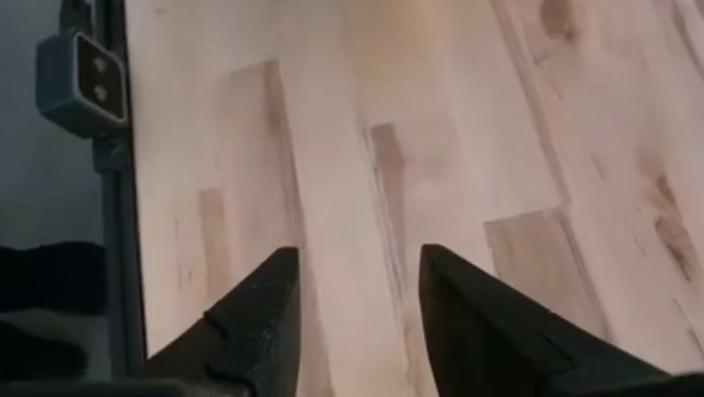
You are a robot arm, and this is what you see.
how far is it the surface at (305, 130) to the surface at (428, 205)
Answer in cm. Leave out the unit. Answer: 7.9
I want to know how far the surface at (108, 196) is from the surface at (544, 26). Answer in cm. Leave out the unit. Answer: 26.2
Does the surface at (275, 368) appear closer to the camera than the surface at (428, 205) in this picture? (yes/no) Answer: yes
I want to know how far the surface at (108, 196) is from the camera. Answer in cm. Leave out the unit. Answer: 31.4
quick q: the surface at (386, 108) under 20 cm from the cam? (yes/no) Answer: no
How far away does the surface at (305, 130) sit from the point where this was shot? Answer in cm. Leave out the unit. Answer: 30.7
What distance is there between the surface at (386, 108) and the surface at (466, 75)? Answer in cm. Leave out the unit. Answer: 4.6
